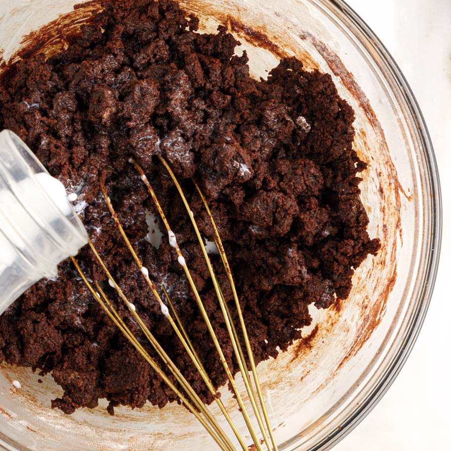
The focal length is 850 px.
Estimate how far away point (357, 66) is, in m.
0.36
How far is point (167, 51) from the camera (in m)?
0.35
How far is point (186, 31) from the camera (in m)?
0.35
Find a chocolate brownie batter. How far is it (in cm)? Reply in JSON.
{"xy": [201, 138], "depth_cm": 33.7}
